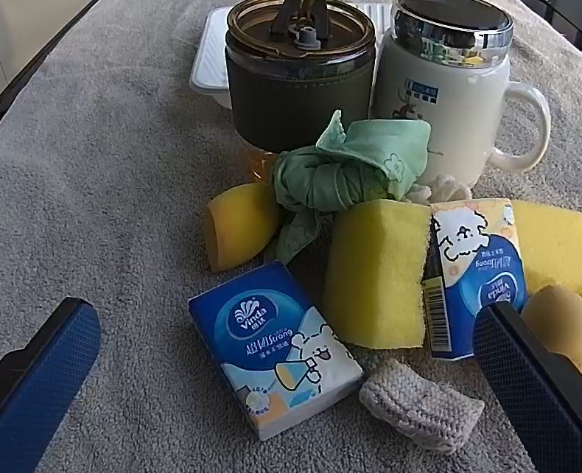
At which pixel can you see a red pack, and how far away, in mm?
I can't tell, because I don't see any red pack.
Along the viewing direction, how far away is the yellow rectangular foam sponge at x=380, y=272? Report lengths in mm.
191 millimetres
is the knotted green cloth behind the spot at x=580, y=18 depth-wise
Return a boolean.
false
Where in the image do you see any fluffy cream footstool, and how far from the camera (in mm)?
I don't see any fluffy cream footstool in this image.
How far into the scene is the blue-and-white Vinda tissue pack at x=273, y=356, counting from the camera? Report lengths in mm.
193 millimetres
